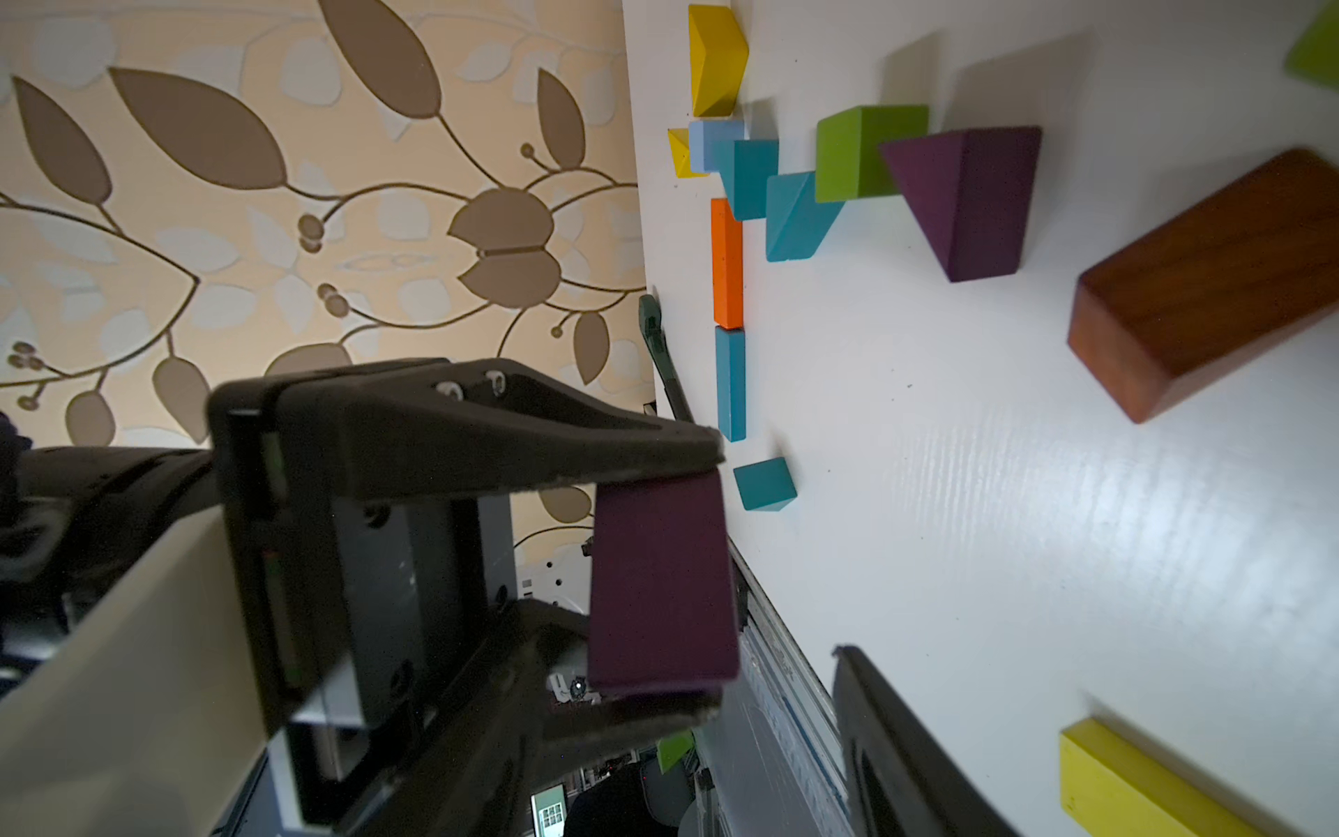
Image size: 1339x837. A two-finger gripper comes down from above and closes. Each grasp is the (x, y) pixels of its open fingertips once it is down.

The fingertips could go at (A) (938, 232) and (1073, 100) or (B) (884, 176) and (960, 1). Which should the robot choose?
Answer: A

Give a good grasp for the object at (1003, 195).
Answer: [[926, 248], [1098, 68]]

